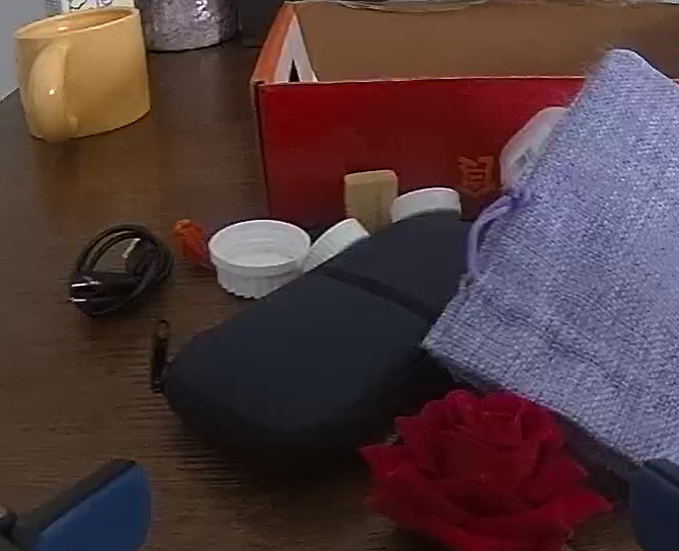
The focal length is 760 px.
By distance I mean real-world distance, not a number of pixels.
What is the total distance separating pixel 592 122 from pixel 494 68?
1.021 ft

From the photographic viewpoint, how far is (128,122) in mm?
520

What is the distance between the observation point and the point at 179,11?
27.65 inches

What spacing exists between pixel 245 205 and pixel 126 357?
0.130 m

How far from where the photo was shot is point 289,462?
20.0 cm

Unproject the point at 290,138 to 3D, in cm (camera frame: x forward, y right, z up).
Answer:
(32.8, -2.2, 6.0)

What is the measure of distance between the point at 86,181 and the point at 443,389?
292 mm

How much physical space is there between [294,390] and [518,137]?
0.158 m

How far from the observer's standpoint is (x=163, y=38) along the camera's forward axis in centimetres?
71.6

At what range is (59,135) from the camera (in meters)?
0.463

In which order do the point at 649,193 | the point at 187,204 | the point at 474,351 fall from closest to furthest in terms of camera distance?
the point at 474,351 → the point at 649,193 → the point at 187,204

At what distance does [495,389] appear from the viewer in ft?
0.667

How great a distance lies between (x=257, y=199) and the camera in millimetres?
390

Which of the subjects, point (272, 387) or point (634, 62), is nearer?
point (272, 387)

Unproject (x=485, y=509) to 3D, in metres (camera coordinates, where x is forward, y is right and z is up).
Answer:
(0.170, 0.034, -0.055)

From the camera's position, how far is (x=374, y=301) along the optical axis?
241 mm

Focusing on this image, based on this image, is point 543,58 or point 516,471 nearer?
point 516,471

